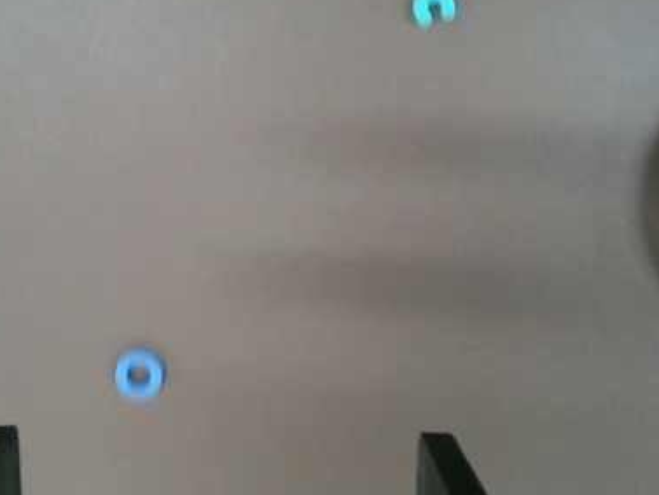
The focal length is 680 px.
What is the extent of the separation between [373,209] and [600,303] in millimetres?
168

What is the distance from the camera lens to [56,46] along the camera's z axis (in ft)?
1.343

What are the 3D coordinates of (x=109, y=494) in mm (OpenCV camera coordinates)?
(-160, 178, 485)

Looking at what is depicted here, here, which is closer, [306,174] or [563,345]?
[306,174]

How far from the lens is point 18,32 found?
1.328ft

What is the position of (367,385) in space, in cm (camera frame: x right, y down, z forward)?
(2.5, 9.5, 48.0)

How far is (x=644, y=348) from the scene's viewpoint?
49.0 cm

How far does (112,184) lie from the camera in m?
0.433

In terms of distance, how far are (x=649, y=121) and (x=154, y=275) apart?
1.109 feet

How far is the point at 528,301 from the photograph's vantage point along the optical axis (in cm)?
47.5

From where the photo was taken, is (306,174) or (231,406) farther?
(231,406)

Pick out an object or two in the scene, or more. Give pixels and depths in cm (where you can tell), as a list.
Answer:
- blue ring letter (140, 375)
- teal letter (434, 6): 42.3 cm

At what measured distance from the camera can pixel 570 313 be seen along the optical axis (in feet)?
1.574

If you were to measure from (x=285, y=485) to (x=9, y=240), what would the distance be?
0.258 meters

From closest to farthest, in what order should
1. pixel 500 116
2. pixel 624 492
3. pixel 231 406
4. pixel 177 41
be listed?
pixel 177 41
pixel 500 116
pixel 231 406
pixel 624 492

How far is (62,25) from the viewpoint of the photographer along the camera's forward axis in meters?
0.407

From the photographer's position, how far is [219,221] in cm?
44.5

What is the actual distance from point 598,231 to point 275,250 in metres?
0.215
